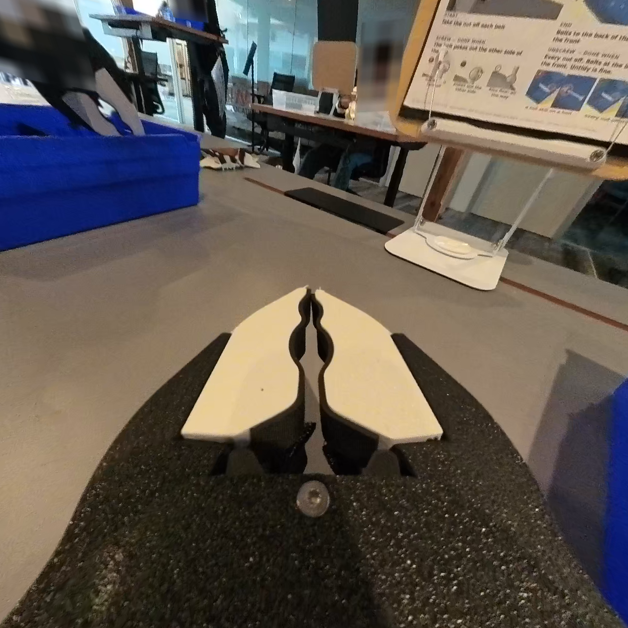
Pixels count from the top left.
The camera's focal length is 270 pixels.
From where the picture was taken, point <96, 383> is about 18.2cm away.
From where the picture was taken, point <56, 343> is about 20.2cm away.
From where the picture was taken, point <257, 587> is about 3.9cm away.
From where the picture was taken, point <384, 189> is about 370.9cm away.
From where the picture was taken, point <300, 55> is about 384.1cm away.
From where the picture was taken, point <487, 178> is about 311.3cm away.
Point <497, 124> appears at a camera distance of 35.3cm.
